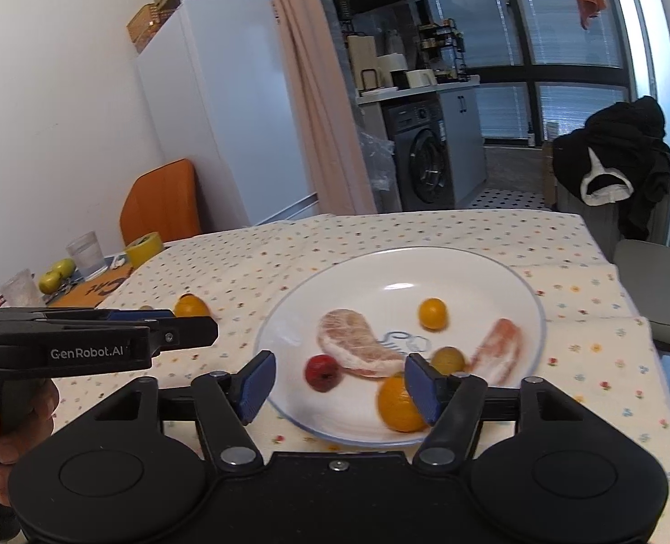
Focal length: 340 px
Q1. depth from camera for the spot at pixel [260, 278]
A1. 0.43 meters.

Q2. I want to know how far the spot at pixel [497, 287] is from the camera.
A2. 0.25 meters.

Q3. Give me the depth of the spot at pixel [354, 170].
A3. 1.32 meters.

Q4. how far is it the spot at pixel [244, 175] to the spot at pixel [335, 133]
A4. 0.40 meters.

